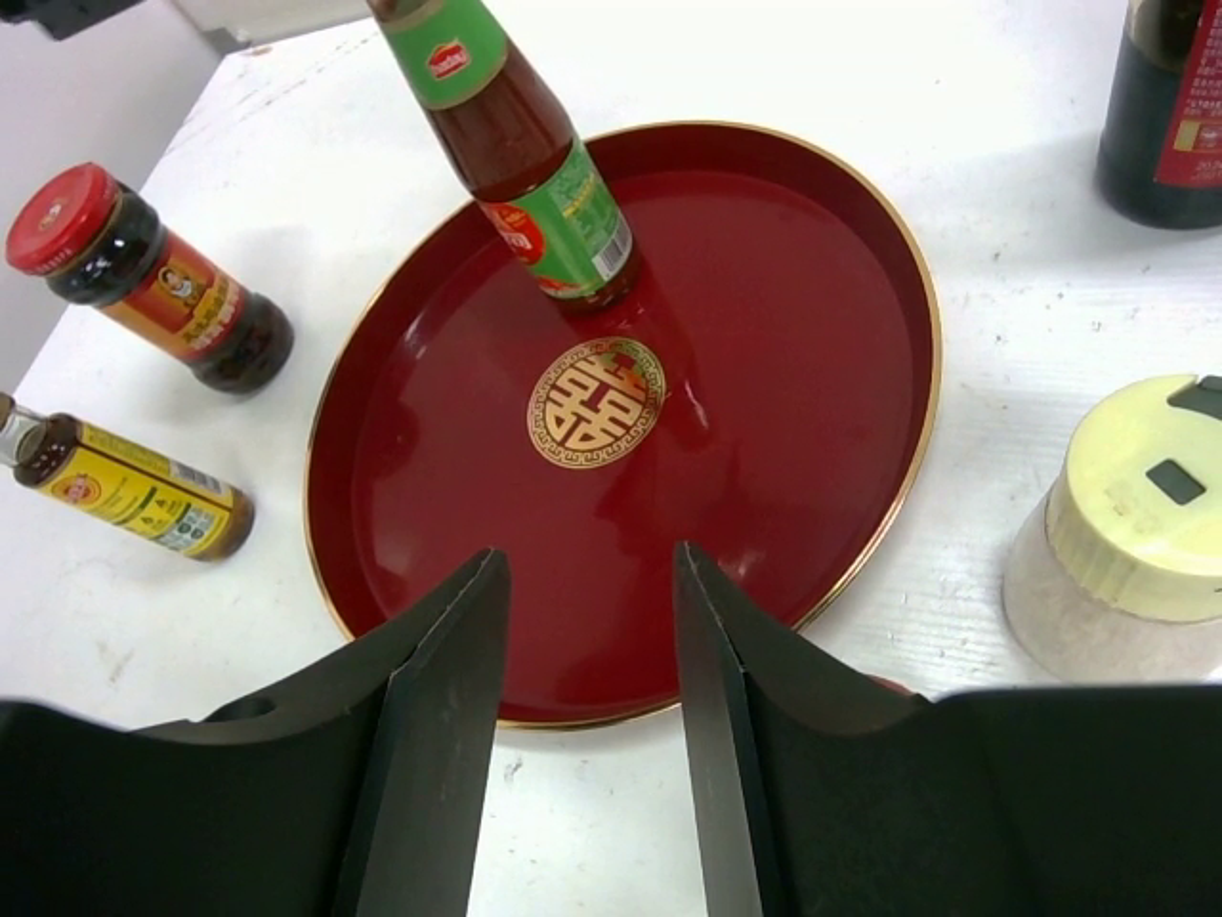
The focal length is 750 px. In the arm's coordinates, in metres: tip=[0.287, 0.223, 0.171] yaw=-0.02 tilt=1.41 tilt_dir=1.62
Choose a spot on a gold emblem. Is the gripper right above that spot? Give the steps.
Gold emblem: at (596, 402)
Where the gripper would land: (766, 710)
Gap right in the picture ≈ -0.062 m
Gap up in the picture ≈ 0.145 m
Picture right, in the arm's axes = (cos(yaw), sin(yaw)) = (cos(-0.02), sin(-0.02)) = (1.000, -0.020)
Picture up, in the arm's axes = (-sin(yaw), cos(yaw)) = (0.020, 1.000)
Move = gap right · picture right + gap up · picture up = -0.062 · (1.000, -0.020) + 0.145 · (0.020, 1.000) = (-0.059, 0.146) m
Target = tip + move = (0.287, 0.223) + (-0.059, 0.146) = (0.228, 0.369) m
Length of the move = √((-0.059)² + 0.146²) = 0.157 m
Lined up (within 0.02 m)? 0.157 ≥ 0.02, so no
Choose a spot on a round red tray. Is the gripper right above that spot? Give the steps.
Round red tray: at (739, 409)
Where the gripper would land: (766, 710)
Gap right in the picture ≈ 0.004 m
Gap up in the picture ≈ 0.123 m
Picture right, in the arm's axes = (cos(yaw), sin(yaw)) = (cos(-0.02), sin(-0.02)) = (1.000, -0.020)
Picture up, in the arm's axes = (-sin(yaw), cos(yaw)) = (0.020, 1.000)
Move = gap right · picture right + gap up · picture up = 0.004 · (1.000, -0.020) + 0.123 · (0.020, 1.000) = (0.006, 0.123) m
Target = tip + move = (0.287, 0.223) + (0.006, 0.123) = (0.293, 0.346) m
Length of the move = √(0.006² + 0.123²) = 0.123 m
Lined up (within 0.02 m)? 0.123 ≥ 0.02, so no
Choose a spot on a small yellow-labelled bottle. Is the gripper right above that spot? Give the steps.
Small yellow-labelled bottle: at (121, 482)
Where the gripper would land: (766, 710)
Gap right in the picture ≈ -0.277 m
Gap up in the picture ≈ 0.114 m
Picture right, in the arm's axes = (cos(yaw), sin(yaw)) = (cos(-0.02), sin(-0.02)) = (1.000, -0.020)
Picture up, in the arm's axes = (-sin(yaw), cos(yaw)) = (0.020, 1.000)
Move = gap right · picture right + gap up · picture up = -0.277 · (1.000, -0.020) + 0.114 · (0.020, 1.000) = (-0.275, 0.120) m
Target = tip + move = (0.287, 0.223) + (-0.275, 0.120) = (0.012, 0.343) m
Length of the move = √((-0.275)² + 0.120²) = 0.300 m
Lined up (within 0.02 m)? 0.300 ≥ 0.02, so no
